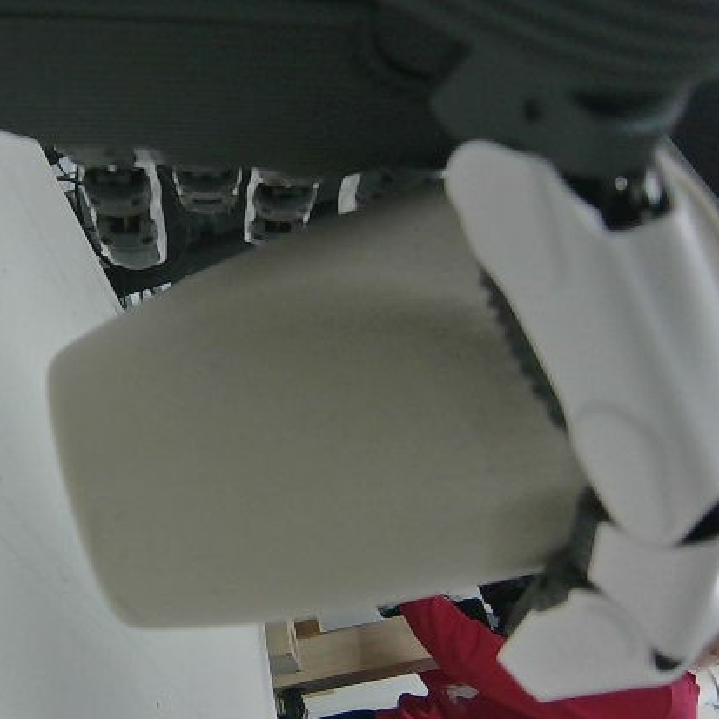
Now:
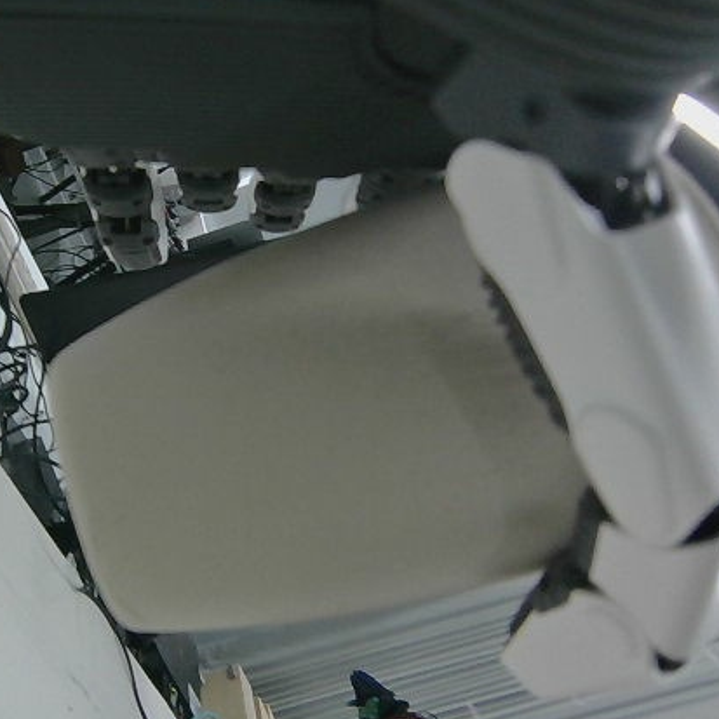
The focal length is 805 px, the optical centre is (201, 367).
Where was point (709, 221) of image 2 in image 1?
on the gripper
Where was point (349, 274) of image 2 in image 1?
moved
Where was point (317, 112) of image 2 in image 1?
on the gripper
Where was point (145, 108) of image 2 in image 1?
on the gripper
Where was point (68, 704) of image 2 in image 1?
hidden
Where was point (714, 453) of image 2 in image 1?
moved
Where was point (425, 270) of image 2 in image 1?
moved
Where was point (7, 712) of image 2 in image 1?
hidden
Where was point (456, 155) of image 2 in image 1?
on the gripper
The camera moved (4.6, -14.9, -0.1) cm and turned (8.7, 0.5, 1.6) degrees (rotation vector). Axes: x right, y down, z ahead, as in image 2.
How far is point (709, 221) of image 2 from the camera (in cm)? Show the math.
In image 1: it moves with the camera, so can't triangulate
Depth ≈ 8.0 cm
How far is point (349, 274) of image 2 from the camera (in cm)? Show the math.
In image 1: it moved, so can't triangulate
Depth ≈ 11.6 cm
